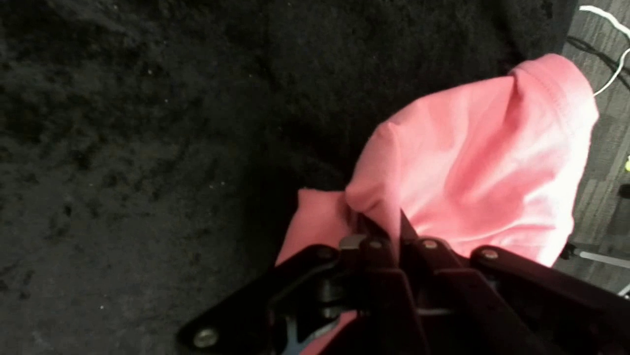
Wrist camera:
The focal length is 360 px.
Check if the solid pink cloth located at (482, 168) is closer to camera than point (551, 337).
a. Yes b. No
b. No
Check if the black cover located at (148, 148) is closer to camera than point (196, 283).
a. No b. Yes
b. Yes
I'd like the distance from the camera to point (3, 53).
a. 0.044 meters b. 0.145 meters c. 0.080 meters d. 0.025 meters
b. 0.145 meters
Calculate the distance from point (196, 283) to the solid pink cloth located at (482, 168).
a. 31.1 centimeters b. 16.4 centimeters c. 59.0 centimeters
b. 16.4 centimeters
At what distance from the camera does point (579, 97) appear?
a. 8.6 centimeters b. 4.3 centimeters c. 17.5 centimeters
c. 17.5 centimeters
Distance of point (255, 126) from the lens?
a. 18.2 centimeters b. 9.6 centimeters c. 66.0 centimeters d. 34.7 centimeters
a. 18.2 centimeters
